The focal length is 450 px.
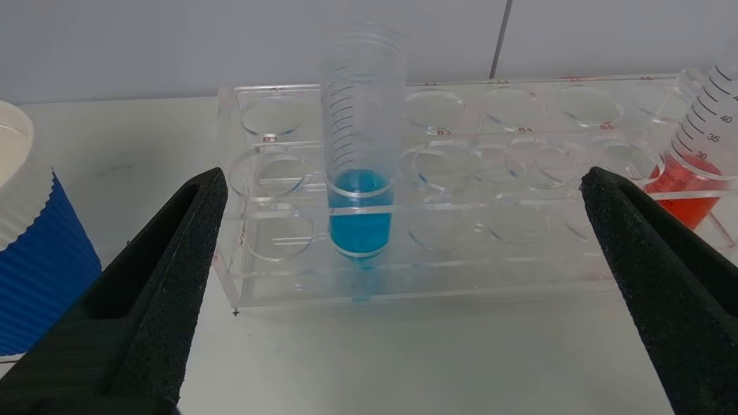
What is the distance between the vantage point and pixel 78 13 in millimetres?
285

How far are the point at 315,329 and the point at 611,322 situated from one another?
14.7 cm

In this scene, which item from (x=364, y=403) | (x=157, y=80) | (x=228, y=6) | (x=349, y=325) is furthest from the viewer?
(x=157, y=80)

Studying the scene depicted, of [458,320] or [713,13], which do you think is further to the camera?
[713,13]

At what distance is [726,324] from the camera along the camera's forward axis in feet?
0.24

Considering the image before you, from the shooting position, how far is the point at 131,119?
1.092ft

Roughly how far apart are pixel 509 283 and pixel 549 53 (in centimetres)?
19.8

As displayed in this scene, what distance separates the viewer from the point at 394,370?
0.682 feet

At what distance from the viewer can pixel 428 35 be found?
1.049ft

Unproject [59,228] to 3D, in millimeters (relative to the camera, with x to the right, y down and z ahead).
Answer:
(-132, 9, 191)

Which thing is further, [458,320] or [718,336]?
[458,320]

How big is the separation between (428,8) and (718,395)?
0.938 feet

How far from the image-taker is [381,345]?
0.22 meters

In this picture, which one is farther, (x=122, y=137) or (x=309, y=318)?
(x=122, y=137)

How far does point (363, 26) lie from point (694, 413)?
289 mm

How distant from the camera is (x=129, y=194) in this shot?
0.28m

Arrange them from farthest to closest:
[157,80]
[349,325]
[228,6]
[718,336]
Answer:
[157,80] → [228,6] → [349,325] → [718,336]

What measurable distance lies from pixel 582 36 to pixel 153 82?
12.62 inches

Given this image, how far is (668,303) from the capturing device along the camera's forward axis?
85 millimetres

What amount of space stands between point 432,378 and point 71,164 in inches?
10.44

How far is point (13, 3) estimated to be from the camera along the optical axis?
0.906 feet

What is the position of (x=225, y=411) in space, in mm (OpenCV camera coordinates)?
(-62, 88, 196)

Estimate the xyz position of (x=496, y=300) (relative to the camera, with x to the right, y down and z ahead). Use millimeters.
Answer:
(65, 48, 233)
